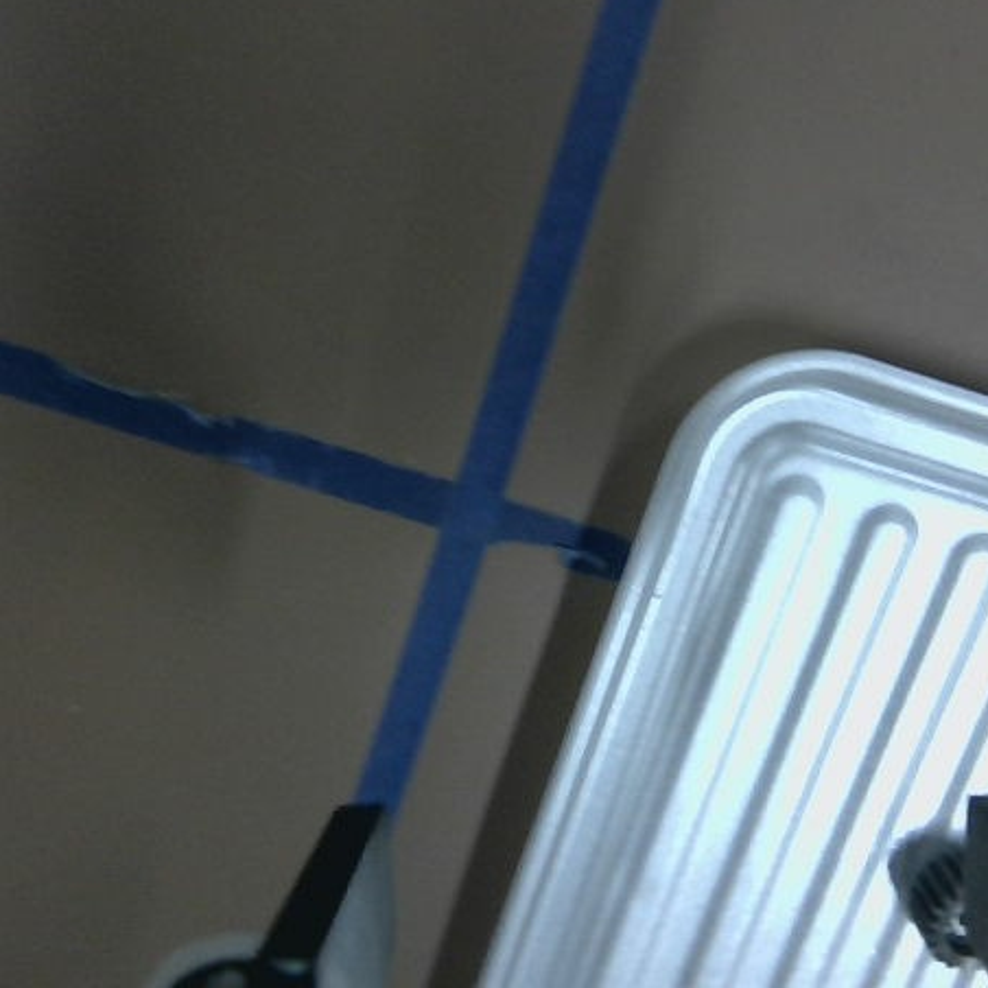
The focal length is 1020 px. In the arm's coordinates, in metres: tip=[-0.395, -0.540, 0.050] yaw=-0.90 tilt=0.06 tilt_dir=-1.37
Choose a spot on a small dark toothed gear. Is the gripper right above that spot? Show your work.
Small dark toothed gear: at (925, 862)
Spot straight below the gripper: (642, 710)
Offset right in the image ≈ 0.061 m
Offset up in the image ≈ -0.037 m
Image right, in the arm's axes = (cos(yaw), sin(yaw)) = (cos(-0.90), sin(-0.90)) = (0.622, -0.783)
Image up, in the arm's axes = (-sin(yaw), cos(yaw)) = (0.783, 0.622)
Move = offset right × image right + offset up × image up = 0.061 × (0.622, -0.783) + (-0.037) × (0.783, 0.622) = (0.009, -0.071) m
Target = tip + move = (-0.395, -0.540) + (0.009, -0.071) = (-0.386, -0.611) m
Length of the move = √(0.009² + (-0.071)²) = 0.072 m
Lined up (within 0.02 m)? 0.072 ≥ 0.02, so no
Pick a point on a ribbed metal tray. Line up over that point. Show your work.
Ribbed metal tray: at (910, 593)
Spot straight below the gripper: (642, 710)
Offset right in the image ≈ 0.056 m
Offset up in the image ≈ 0.023 m
Image right, in the arm's axes = (cos(yaw), sin(yaw)) = (cos(-0.90), sin(-0.90)) = (0.622, -0.783)
Image up, in the arm's axes = (-sin(yaw), cos(yaw)) = (0.783, 0.622)
Move = offset right × image right + offset up × image up = 0.056 × (0.622, -0.783) + 0.023 × (0.783, 0.622) = (0.053, -0.030) m
Target = tip + move = (-0.395, -0.540) + (0.053, -0.030) = (-0.342, -0.570) m
Length of the move = √(0.053² + (-0.030)²) = 0.061 m
Lined up to begin with (within 0.02 m)? 0.061 ≥ 0.02, so no
